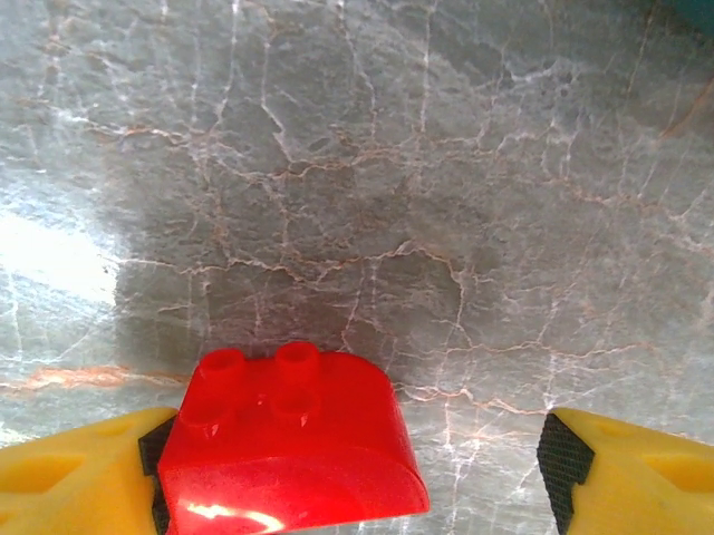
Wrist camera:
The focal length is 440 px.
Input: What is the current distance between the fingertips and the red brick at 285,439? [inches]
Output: Around 0.8 in
